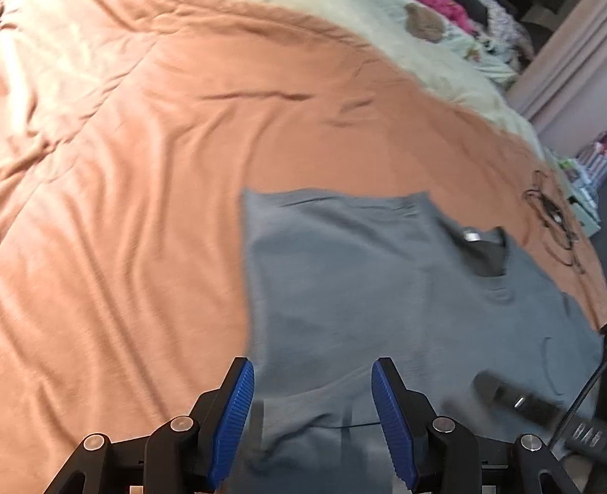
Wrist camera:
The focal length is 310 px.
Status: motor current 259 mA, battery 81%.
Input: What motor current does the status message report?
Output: The reported motor current is 259 mA.
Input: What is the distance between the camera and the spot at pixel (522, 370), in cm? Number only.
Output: 27.0
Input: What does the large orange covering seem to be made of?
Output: It seems to be made of soft fabric.
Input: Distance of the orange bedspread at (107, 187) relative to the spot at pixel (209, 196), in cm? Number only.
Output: 9.2
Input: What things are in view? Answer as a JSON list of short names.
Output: ["grey garment", "orange bedspread", "gripper with blue finger pads", "dark cable", "pale bedding", "pink curtain"]
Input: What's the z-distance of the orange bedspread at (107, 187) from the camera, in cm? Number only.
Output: 22.2
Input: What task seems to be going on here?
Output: The gripper seems to be folding a garment on a bed.
